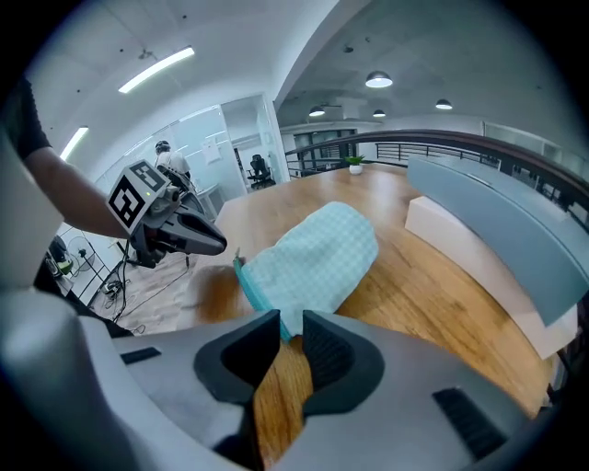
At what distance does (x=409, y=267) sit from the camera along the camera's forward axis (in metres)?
0.159

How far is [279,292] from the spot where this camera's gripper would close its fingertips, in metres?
0.058

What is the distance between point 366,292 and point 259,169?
5.173 m

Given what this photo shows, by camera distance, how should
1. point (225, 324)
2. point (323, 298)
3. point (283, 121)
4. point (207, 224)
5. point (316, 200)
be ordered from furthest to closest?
point (283, 121)
point (316, 200)
point (207, 224)
point (323, 298)
point (225, 324)

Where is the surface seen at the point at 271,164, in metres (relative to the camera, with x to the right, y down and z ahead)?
(-0.648, -2.222, 3.679)

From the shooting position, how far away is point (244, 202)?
58.2 centimetres

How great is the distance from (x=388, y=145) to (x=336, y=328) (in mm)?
7979

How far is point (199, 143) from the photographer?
2127 millimetres

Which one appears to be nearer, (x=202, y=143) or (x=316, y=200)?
(x=316, y=200)

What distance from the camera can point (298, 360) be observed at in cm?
10.8

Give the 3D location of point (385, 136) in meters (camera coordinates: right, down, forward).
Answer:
(0.617, -0.713, 0.715)

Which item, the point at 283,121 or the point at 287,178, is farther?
the point at 283,121

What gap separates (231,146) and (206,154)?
53.3cm

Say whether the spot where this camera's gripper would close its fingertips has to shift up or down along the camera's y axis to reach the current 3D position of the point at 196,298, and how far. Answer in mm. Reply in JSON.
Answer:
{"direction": "down", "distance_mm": 41}

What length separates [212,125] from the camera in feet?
6.673

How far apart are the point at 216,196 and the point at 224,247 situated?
317.3 centimetres

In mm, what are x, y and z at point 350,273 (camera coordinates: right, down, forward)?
(64, 37, 151)

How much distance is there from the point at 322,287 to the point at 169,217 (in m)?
0.239

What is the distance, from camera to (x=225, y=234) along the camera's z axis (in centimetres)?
36.3

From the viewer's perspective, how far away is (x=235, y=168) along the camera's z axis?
2.626 m

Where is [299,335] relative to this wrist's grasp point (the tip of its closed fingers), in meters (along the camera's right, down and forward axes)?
(0.012, 0.045, 0.022)

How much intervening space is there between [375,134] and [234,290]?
4.079ft

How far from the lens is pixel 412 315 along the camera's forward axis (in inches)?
4.40

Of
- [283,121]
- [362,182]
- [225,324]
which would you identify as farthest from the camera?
[283,121]

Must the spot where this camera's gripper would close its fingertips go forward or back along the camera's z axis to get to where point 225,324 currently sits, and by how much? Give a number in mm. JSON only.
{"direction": "back", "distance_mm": 35}

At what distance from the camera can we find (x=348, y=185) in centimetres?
48.6
